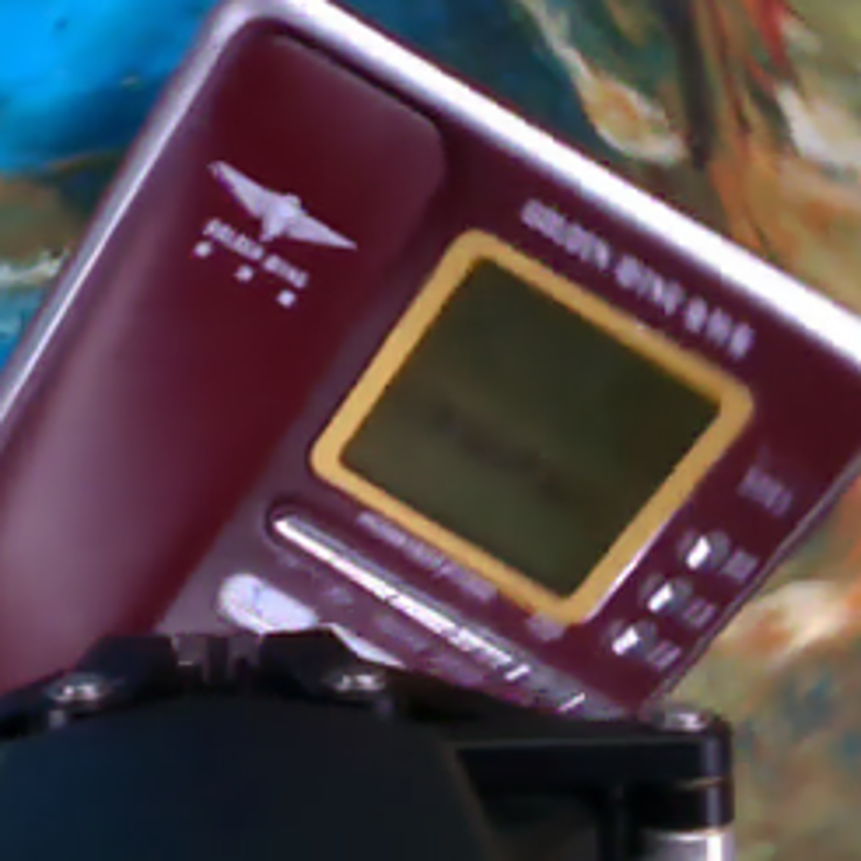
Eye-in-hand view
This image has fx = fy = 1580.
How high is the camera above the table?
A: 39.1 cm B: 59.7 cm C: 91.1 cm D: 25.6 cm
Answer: A
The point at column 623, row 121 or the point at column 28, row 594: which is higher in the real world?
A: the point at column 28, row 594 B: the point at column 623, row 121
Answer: A
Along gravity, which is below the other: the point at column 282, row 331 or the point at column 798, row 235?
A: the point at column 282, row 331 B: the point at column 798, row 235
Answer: B
